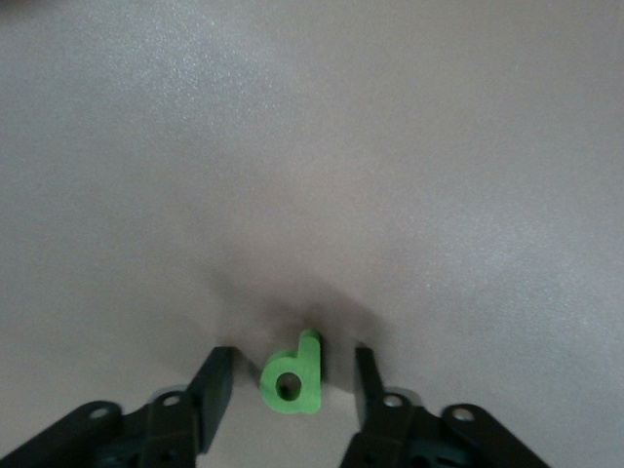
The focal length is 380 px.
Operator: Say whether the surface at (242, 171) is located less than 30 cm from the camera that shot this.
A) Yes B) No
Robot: A
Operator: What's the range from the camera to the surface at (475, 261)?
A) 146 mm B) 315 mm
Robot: A
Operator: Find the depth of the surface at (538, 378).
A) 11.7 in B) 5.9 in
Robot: B
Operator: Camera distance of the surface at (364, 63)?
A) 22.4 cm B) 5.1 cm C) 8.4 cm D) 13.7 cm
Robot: D
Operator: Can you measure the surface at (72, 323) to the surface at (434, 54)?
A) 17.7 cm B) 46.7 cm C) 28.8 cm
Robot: A
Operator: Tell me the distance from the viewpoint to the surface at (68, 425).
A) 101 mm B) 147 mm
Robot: A
